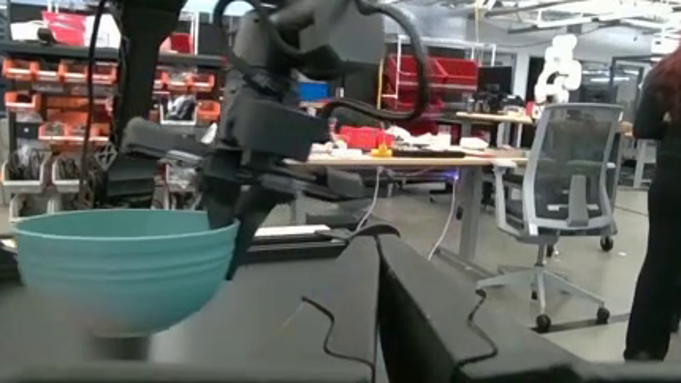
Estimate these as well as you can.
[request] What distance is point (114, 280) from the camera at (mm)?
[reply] 315mm
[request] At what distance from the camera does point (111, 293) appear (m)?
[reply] 0.317m
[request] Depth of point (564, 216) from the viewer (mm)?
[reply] 2343mm
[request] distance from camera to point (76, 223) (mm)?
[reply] 407mm
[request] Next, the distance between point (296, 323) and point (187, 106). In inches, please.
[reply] 80.5in
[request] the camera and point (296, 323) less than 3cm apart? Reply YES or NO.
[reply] NO
